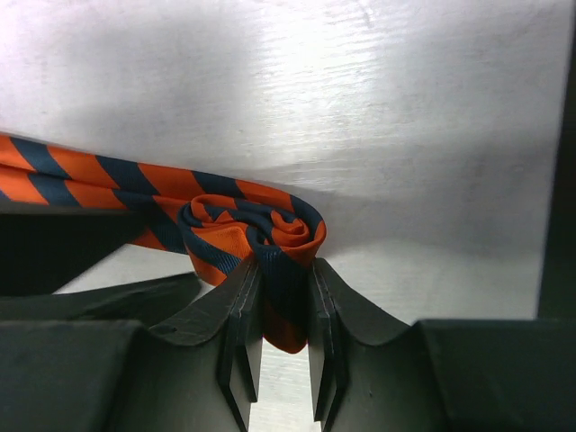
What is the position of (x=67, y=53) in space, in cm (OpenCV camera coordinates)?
(-11.2, -8.2, 17.9)

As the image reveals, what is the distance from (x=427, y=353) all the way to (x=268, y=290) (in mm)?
99

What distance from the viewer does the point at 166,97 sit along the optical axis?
17.2cm

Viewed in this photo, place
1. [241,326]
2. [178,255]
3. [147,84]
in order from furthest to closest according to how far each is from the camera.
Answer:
[178,255] > [147,84] > [241,326]

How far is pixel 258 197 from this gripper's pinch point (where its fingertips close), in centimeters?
3.5

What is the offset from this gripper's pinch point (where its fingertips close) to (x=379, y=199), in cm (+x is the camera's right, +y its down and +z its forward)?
(4.5, -2.6, 1.1)

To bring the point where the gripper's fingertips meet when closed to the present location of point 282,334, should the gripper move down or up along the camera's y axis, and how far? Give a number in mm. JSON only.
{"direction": "down", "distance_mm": 27}

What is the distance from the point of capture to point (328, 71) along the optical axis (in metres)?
0.146

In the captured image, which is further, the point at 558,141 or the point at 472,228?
the point at 472,228

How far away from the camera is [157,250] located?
210 millimetres

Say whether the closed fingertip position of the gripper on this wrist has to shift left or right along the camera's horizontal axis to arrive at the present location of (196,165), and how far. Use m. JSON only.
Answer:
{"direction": "left", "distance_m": 0.043}

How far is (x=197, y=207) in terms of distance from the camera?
0.539 feet

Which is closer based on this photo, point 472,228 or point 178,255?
point 472,228

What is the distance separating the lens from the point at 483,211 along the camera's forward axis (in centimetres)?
14.9

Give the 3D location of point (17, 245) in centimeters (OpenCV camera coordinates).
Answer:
(-11.9, 1.4, 15.5)

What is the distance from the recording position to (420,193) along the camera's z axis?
0.505ft

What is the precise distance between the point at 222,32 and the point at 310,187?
0.078m

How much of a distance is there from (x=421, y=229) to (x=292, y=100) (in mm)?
81

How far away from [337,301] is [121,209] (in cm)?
14.8

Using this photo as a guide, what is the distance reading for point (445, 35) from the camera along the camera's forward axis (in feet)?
0.426

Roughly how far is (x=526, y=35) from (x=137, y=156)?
0.180m

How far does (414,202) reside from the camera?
15.6cm

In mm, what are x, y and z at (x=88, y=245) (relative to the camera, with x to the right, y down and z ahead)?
(-100, 15, 178)

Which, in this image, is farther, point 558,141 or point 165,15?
point 165,15

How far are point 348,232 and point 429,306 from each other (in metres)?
0.054

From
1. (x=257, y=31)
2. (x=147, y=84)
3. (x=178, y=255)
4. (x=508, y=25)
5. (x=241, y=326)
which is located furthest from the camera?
(x=178, y=255)

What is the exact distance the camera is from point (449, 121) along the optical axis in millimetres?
140
